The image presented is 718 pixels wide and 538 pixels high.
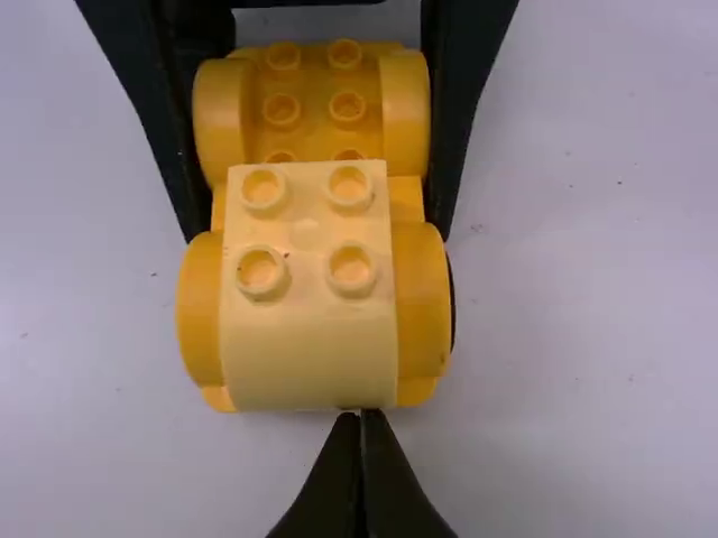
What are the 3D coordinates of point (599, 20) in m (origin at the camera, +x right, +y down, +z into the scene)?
(0.082, -0.087, 0.149)

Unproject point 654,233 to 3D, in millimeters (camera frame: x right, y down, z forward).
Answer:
(84, -12, 124)

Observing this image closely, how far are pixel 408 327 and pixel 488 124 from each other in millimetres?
82

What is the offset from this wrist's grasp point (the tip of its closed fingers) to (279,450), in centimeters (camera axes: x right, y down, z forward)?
(-2.1, 0.9, 1.3)

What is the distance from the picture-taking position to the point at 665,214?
0.126 metres

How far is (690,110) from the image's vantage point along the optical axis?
0.448 ft

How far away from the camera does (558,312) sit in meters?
0.117

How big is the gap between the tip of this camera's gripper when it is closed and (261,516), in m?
0.034

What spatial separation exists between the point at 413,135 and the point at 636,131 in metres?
0.083

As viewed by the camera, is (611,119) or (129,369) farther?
(611,119)

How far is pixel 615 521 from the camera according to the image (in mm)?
101

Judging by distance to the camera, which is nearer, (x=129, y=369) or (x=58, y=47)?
(x=129, y=369)

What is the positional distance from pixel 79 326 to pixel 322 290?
82 mm

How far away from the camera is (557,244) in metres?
0.123

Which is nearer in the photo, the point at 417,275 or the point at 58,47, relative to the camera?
the point at 417,275

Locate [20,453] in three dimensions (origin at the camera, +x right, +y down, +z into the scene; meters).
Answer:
(-0.085, 0.045, 0.110)

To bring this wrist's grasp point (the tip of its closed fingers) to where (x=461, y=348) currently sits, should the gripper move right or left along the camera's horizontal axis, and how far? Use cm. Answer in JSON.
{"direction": "right", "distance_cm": 2.6}

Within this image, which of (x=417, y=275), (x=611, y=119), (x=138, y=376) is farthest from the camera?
(x=611, y=119)

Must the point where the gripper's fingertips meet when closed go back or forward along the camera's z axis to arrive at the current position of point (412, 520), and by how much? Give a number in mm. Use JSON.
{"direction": "back", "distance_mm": 41}

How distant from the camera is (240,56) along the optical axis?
109 millimetres

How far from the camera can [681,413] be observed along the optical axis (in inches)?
4.27

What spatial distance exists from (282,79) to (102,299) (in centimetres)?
7.8

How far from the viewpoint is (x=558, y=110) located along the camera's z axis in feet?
0.452

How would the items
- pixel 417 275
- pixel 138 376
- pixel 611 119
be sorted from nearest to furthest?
1. pixel 417 275
2. pixel 138 376
3. pixel 611 119

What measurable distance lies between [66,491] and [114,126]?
0.107m

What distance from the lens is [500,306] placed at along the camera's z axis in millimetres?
118
